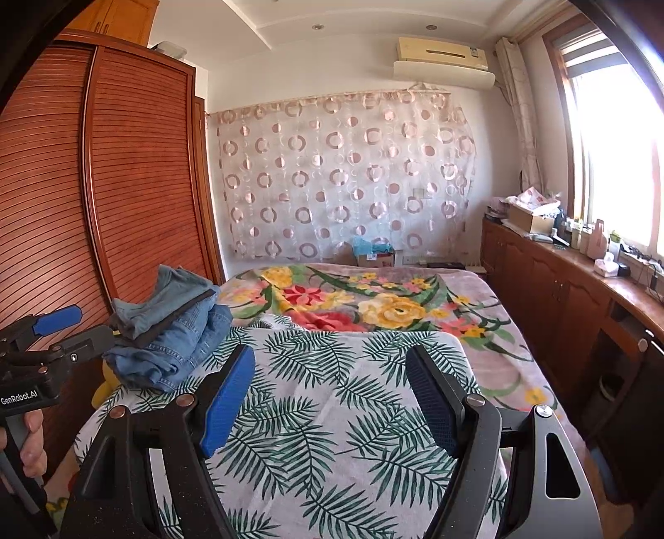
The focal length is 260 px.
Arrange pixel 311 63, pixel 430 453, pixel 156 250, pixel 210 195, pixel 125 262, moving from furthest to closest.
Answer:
1. pixel 210 195
2. pixel 311 63
3. pixel 156 250
4. pixel 125 262
5. pixel 430 453

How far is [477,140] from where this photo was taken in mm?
1650

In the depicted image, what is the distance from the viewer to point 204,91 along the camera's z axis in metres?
1.74

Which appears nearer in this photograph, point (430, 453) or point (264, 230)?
point (430, 453)

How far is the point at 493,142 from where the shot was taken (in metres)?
1.63

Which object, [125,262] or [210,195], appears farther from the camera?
[210,195]

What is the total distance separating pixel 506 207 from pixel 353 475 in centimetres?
205.3

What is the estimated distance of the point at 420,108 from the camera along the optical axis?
1.62 meters

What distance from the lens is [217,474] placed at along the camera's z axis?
0.24 meters

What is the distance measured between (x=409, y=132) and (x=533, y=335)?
172.9 cm

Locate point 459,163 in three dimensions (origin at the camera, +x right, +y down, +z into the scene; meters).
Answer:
(1.061, -0.979, 1.740)

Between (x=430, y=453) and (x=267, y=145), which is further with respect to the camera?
(x=267, y=145)

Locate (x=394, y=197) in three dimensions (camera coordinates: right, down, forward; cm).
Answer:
(52.2, -70.3, 195.6)

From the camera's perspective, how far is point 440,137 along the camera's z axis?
168.8 cm

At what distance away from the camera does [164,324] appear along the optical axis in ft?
1.28

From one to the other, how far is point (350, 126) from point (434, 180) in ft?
2.64

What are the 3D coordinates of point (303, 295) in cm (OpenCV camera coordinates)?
(-12.8, 5.7, 128.9)

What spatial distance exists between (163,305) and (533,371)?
3.423 ft

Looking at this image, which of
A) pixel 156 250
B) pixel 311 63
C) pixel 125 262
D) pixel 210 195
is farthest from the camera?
pixel 210 195

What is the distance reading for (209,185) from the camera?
2.08 metres

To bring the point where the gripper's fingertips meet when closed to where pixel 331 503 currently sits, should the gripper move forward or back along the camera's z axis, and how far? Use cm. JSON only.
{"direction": "forward", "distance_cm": 7.9}

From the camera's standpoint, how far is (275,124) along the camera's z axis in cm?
183.0

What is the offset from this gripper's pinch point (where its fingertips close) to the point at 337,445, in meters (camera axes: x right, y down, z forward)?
(0.010, 0.173, 0.159)

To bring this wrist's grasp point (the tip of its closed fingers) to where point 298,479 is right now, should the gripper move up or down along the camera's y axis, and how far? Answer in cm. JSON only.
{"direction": "down", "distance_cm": 19.8}

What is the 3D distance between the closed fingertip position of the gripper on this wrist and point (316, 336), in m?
0.40

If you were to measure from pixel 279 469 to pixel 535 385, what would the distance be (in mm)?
778

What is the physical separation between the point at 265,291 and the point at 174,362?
2.943 ft
